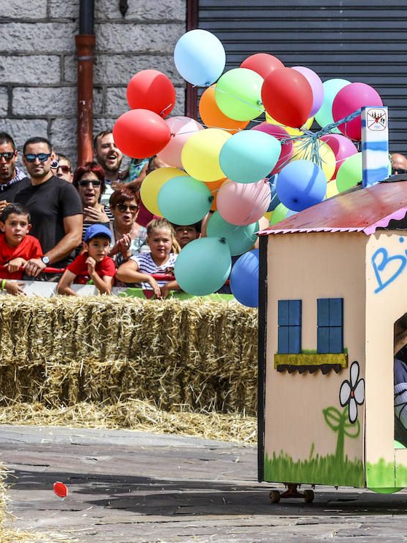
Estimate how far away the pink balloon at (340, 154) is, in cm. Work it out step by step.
Endpoints: (320, 137), (338, 170)
Real span ≈ 23.0 cm
Span in pixels = √((338 − 320)² + (170 − 137)²) = 38 px
Focal length ≈ 2950 px
Depth = focal length × real span ÷ span in pixels = 2950 × 23.0 ÷ 38 = 1785.5 cm
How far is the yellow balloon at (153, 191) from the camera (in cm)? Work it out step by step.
Endpoints: (178, 169), (151, 213)
Real span ≈ 31.5 cm
Span in pixels = √((178 − 151)² + (213 − 169)²) = 52 px
Depth = focal length × real span ÷ span in pixels = 2950 × 31.5 ÷ 52 = 1787.0 cm
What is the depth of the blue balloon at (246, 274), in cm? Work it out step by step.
Endpoints: (250, 250), (250, 307)
Real span ≈ 32.9 cm
Span in pixels = 307 − 250 = 57 px
Depth = focal length × real span ÷ span in pixels = 2950 × 32.9 ÷ 57 = 1702.7 cm
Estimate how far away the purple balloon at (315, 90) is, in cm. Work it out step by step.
Endpoints: (296, 66), (313, 116)
Real span ≈ 32.1 cm
Span in pixels = √((313 − 296)² + (116 − 66)²) = 53 px
Depth = focal length × real span ÷ span in pixels = 2950 × 32.1 ÷ 53 = 1786.7 cm
